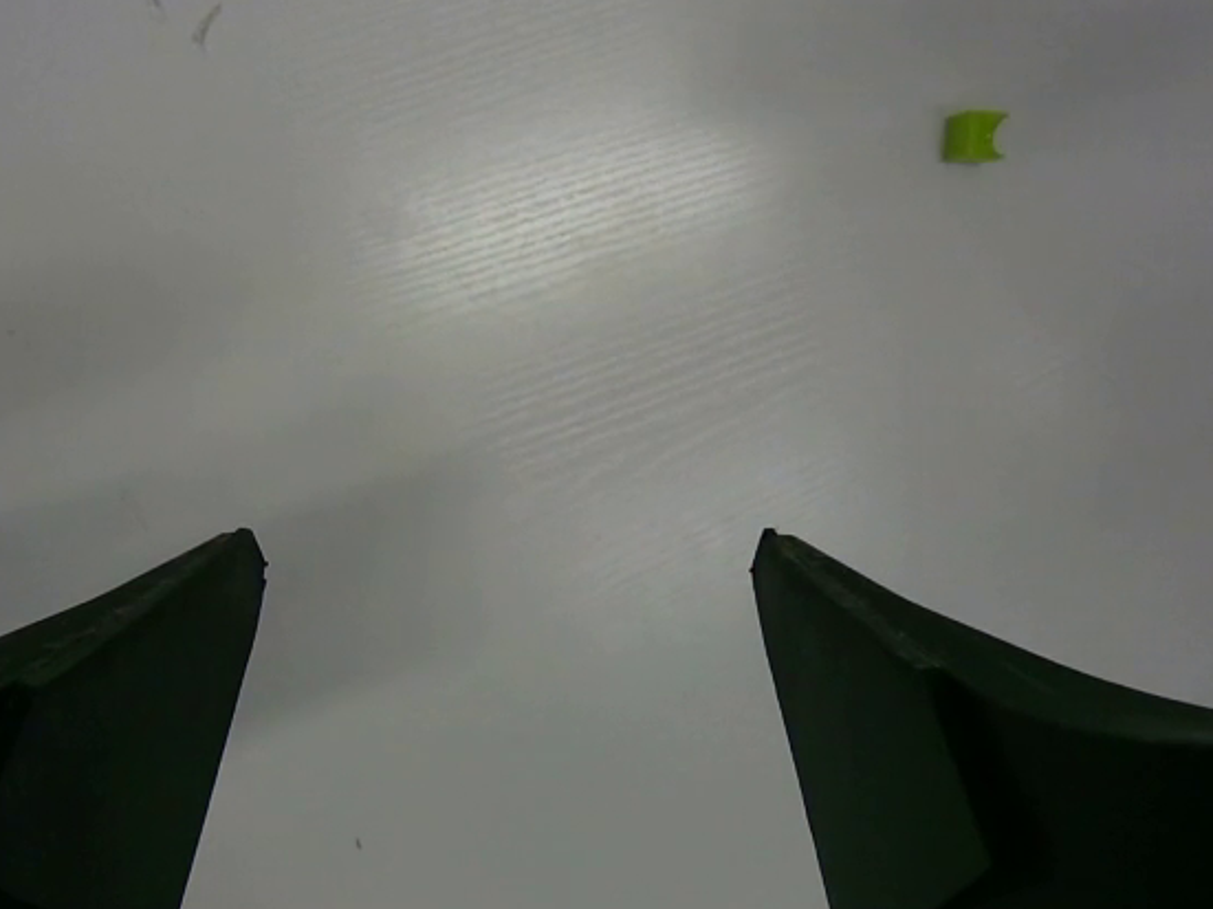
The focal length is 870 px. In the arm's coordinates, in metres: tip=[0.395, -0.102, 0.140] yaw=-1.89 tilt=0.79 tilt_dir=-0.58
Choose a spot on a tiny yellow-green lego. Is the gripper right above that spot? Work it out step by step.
Tiny yellow-green lego: pixel (971, 126)
Where the gripper would land: (416, 460)
Error right in the image ≈ 0.195 m
Error up in the image ≈ 0.111 m
Image right, in the arm's axes = (cos(yaw), sin(yaw)) = (cos(-1.89), sin(-1.89)) = (-0.314, -0.949)
Image up, in the arm's axes = (-sin(yaw), cos(yaw)) = (0.949, -0.314)
Move = error right × image right + error up × image up = 0.195 × (-0.314, -0.949) + 0.111 × (0.949, -0.314) = (0.044, -0.220) m
Goal = tip + move = (0.395, -0.102) + (0.044, -0.220) = (0.439, -0.322) m
Length of the move = √(0.044² + (-0.220)²) = 0.224 m
Lined up (within 0.02 m)? 0.224 ≥ 0.02, so no
